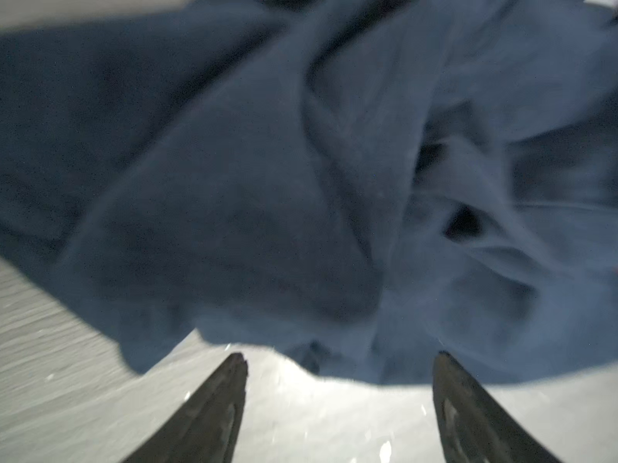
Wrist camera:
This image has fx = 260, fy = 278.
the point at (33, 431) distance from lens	18.0 cm.
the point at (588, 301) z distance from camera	14.8 cm.
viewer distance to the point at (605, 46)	12.5 cm.
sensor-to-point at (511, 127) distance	13.1 cm.
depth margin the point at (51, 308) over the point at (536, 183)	4.5 cm.
